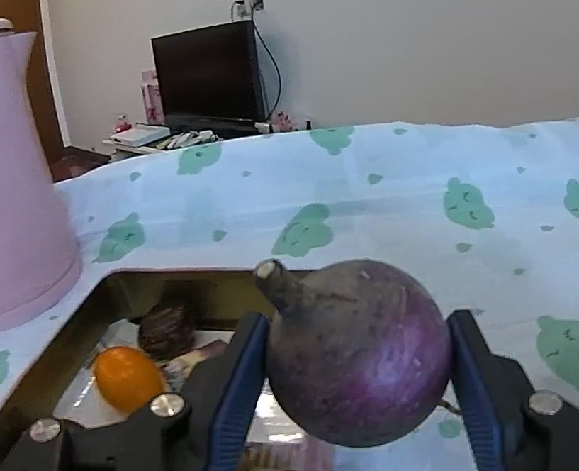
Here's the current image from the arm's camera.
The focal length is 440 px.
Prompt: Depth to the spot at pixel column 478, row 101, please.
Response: 1246 millimeters

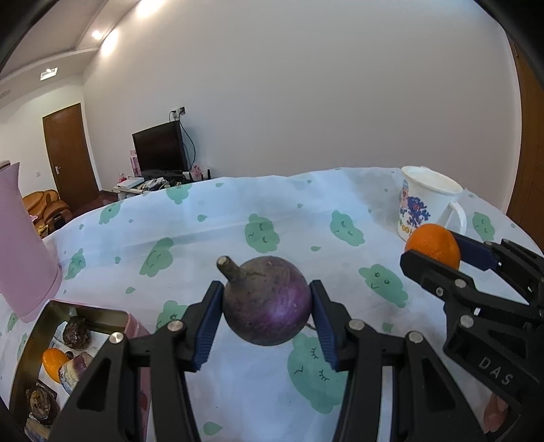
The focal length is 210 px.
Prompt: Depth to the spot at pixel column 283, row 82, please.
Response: 996 millimeters

